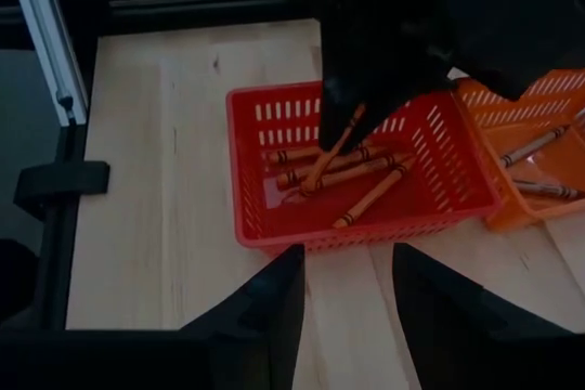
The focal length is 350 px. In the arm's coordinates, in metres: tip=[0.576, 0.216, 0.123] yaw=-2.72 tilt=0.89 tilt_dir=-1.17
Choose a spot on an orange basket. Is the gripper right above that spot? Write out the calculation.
Orange basket: at (572, 108)
Spot straight below the gripper: (325, 328)
Gap right in the picture ~ 0.214 m
Gap up in the picture ~ 0.179 m
Picture right, in the arm's axes = (cos(yaw), sin(yaw)) = (cos(-2.72), sin(-2.72)) = (-0.912, -0.409)
Picture up, in the arm's axes = (-sin(yaw), cos(yaw)) = (0.409, -0.912)
Move = gap right * picture right + gap up * picture up = 0.214 * (-0.912, -0.409) + 0.179 * (0.409, -0.912) = (-0.122, -0.251) m
Goal = tip + move = (0.576, 0.216) + (-0.122, -0.251) = (0.454, -0.035) m
Distance to move = sqrt((-0.122)**2 + (-0.251)**2) = 0.279 m
Lined up (within 0.02 m)? 0.279 >= 0.02, so no
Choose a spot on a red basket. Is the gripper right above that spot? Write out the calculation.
Red basket: at (258, 163)
Spot straight below the gripper: (325, 328)
Gap right in the picture ~ -0.050 m
Gap up in the picture ~ 0.115 m
Picture right, in the arm's axes = (cos(yaw), sin(yaw)) = (cos(-2.72), sin(-2.72)) = (-0.912, -0.409)
Picture up, in the arm's axes = (-sin(yaw), cos(yaw)) = (0.409, -0.912)
Move = gap right * picture right + gap up * picture up = -0.050 * (-0.912, -0.409) + 0.115 * (0.409, -0.912) = (0.093, -0.084) m
Goal = tip + move = (0.576, 0.216) + (0.093, -0.084) = (0.669, 0.132) m
Distance to move = sqrt(0.093**2 + (-0.084)**2) = 0.125 m
Lined up (within 0.02 m)? 0.125 >= 0.02, so no
